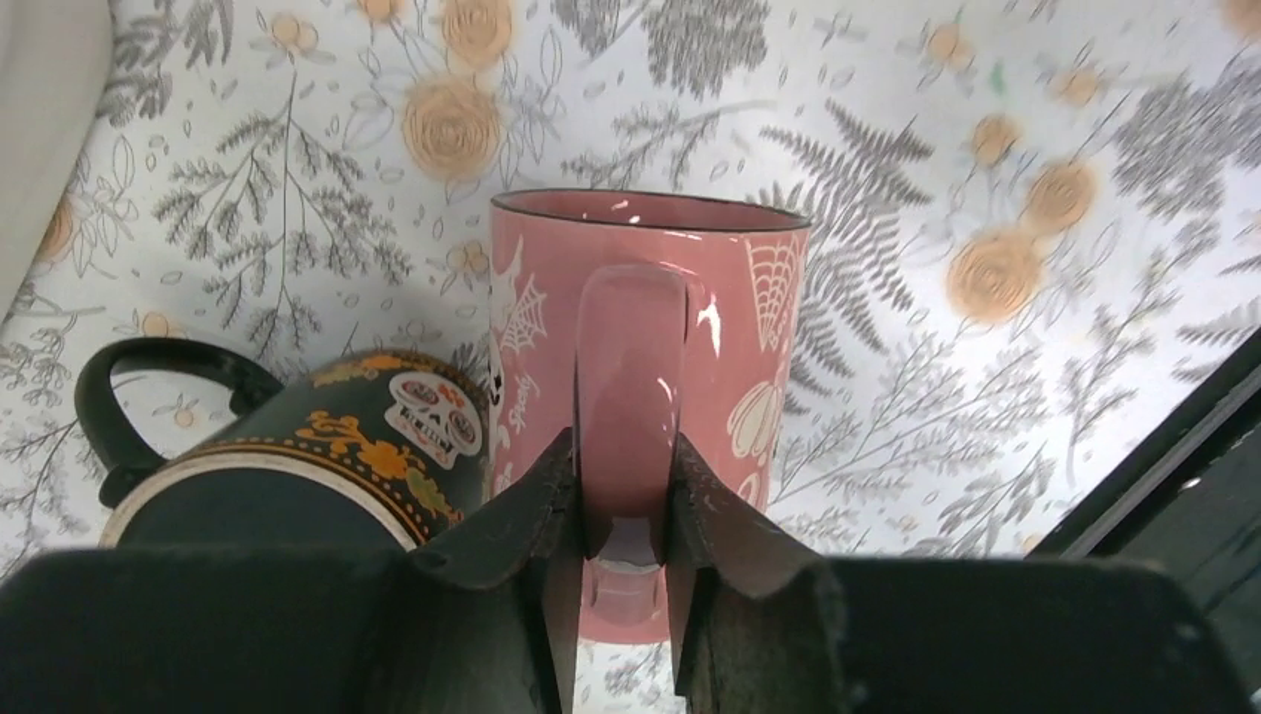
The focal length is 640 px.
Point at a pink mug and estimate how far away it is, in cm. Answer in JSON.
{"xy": [646, 281], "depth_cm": 11.1}
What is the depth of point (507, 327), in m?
0.16
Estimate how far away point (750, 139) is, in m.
0.26
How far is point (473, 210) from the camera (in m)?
0.27
